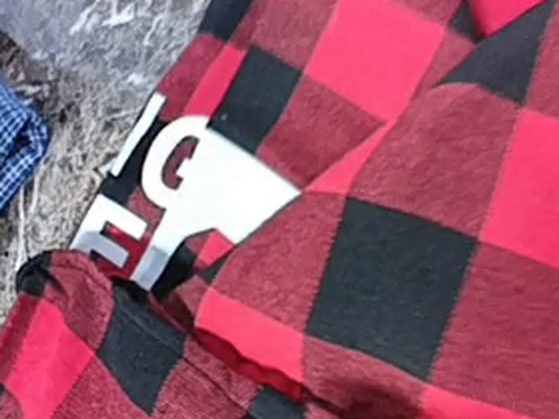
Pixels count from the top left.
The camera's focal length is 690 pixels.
The spot at [133, 393] from the spot at [145, 149], distance? Give it in mm. Roughly is fine.
95
I'd like to know the distance between the spot at [35, 325] and the spot at [545, 303]. Give it in mm. Roughly is fine.
177
Tell me which of the spot at [133, 393] and the spot at [145, 149] is more distant from the lens.
spot at [145, 149]
How far into the scene is the spot at [289, 69], counting from the camera? Give it in mm. Roughly is fine.
227
Now find how far the spot at [289, 69] is from the spot at [139, 363]. Give it in mm. Roughly is fine.
108
